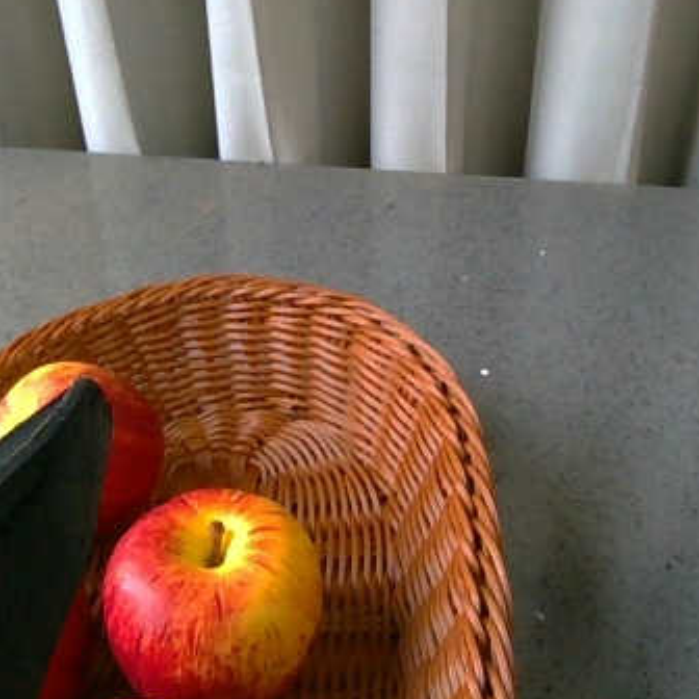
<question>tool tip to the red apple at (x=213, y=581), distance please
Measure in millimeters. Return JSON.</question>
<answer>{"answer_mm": 190}</answer>
